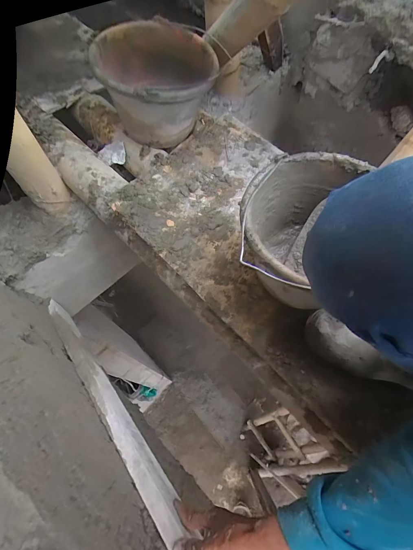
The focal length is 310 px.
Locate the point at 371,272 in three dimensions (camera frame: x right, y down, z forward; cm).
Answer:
(8.1, -0.1, 15.2)

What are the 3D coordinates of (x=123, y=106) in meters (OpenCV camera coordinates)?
(-0.159, -0.324, 0.591)

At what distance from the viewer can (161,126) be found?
0.637 m

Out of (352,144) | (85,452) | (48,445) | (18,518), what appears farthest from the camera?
(352,144)

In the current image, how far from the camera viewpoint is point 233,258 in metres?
0.577

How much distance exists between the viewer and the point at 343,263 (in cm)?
16.7

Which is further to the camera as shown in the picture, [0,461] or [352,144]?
[352,144]

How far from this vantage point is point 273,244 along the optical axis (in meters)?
0.586

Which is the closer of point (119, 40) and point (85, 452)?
point (85, 452)

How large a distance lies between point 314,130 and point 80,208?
0.780m

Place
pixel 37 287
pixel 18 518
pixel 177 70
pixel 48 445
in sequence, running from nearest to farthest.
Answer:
pixel 18 518 → pixel 48 445 → pixel 177 70 → pixel 37 287

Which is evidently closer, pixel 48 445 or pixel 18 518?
pixel 18 518

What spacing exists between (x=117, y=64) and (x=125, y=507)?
77.5cm

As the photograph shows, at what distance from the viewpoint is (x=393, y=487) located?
29.6 cm

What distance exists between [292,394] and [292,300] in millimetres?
156

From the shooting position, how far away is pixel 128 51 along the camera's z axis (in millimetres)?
639

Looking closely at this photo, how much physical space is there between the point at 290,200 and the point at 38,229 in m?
0.573

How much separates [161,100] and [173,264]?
0.297 metres

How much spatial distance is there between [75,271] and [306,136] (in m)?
0.865

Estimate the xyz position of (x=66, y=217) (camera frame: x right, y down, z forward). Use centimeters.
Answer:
(-33.4, -13.6, 73.4)

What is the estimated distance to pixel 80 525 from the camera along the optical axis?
0.960 feet

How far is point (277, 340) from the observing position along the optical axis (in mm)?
514

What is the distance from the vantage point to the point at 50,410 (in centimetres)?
41.4
